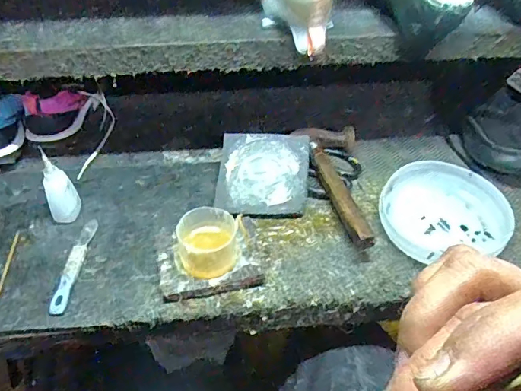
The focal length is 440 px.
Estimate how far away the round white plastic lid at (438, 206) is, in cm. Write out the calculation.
Edge pixels: (378, 213), (514, 213)
True size parallel to the image plane ≈ 16.8 cm
Size in the image = 514 − 378 = 136 px
Distance from the camera = focal length × true size / size in the image = 440 × 16.8 / 136 = 54.4 cm
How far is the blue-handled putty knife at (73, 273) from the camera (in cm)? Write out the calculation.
Edge pixels: (93, 219), (54, 316)
True size parallel to the image plane ≈ 12.4 cm
Size in the image = √((93 − 54)² + (316 − 219)²) = 105 px
Distance from the camera = focal length × true size / size in the image = 440 × 12.4 / 105 = 52.0 cm
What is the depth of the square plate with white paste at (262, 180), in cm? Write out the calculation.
Edge pixels: (218, 175), (308, 175)
True size parallel to the image plane ≈ 11.9 cm
Size in the image = 308 − 218 = 90 px
Distance from the camera = focal length × true size / size in the image = 440 × 11.9 / 90 = 58.2 cm
